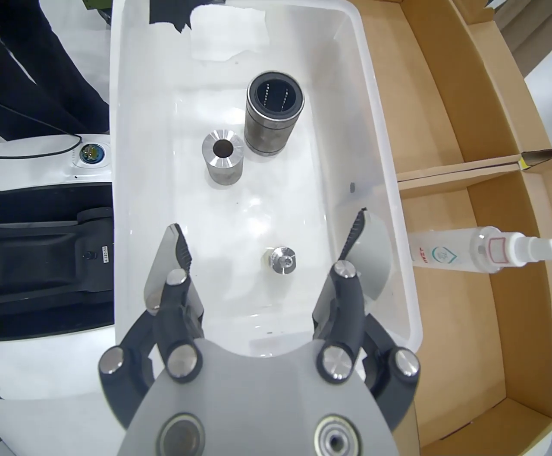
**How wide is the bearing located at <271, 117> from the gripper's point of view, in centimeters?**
Approx. 4.9 centimeters.

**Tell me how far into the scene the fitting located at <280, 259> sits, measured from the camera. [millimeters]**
Approx. 195 millimeters.

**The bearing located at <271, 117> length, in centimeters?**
Approx. 8.1 centimeters.

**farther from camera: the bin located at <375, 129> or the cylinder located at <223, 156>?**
The cylinder.

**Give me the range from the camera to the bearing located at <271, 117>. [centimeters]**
Approx. 17.6 centimeters.

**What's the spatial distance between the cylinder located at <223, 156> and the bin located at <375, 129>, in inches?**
Approx. 5.3 inches.

